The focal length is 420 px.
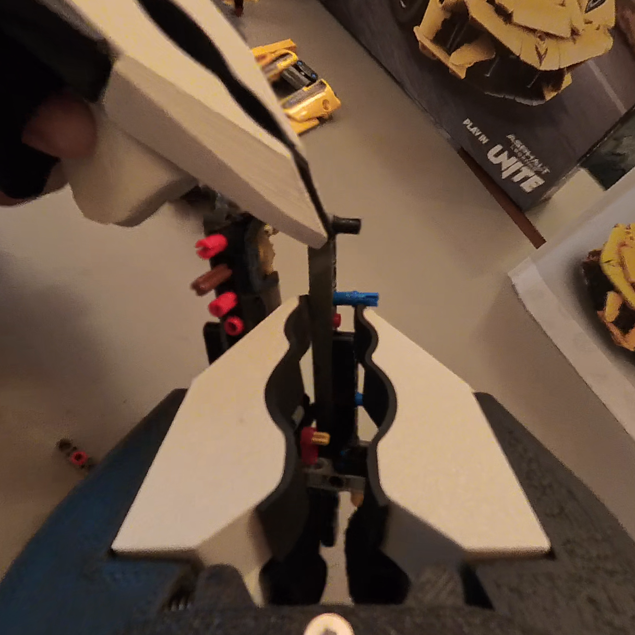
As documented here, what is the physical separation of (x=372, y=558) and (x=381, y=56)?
453mm

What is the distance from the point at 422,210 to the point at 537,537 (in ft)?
1.074

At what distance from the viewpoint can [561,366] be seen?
1.033 ft

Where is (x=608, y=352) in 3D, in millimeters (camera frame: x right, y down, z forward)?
(215, 28, 297)

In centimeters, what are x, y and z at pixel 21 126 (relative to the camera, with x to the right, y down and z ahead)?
(-7.2, -4.6, 11.2)

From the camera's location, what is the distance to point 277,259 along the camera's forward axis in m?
0.284

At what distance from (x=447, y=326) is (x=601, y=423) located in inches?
5.42

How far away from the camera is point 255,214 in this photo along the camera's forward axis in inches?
4.81

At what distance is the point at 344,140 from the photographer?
0.372m

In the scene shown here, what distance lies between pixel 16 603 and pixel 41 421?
0.536 feet

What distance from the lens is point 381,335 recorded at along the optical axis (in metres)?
0.114

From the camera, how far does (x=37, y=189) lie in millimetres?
130

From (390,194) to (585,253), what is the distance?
154 mm

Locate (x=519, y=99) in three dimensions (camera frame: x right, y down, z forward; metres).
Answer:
(0.174, -0.181, 0.365)

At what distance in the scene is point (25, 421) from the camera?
7.62 inches

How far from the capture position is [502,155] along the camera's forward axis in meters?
0.393

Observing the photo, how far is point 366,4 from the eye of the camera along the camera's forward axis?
434mm
